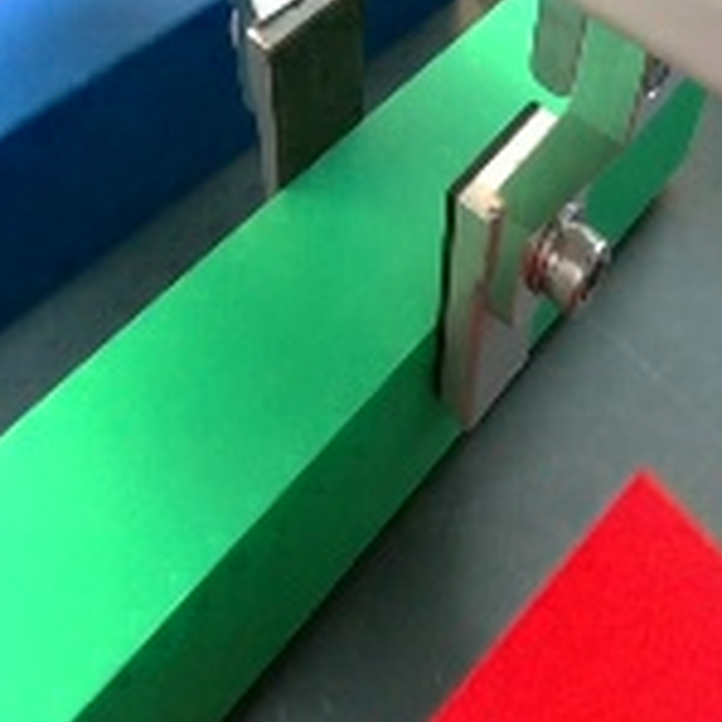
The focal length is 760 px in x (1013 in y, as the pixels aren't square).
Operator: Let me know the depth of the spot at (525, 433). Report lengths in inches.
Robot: 6.7 in
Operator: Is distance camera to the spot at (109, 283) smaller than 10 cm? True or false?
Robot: false
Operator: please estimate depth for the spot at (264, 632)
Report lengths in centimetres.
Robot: 14.7 cm
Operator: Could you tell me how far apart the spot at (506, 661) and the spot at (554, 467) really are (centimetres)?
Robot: 9.7 cm
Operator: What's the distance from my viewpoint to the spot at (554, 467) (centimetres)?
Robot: 16.6 cm
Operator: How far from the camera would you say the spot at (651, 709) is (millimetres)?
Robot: 72 mm
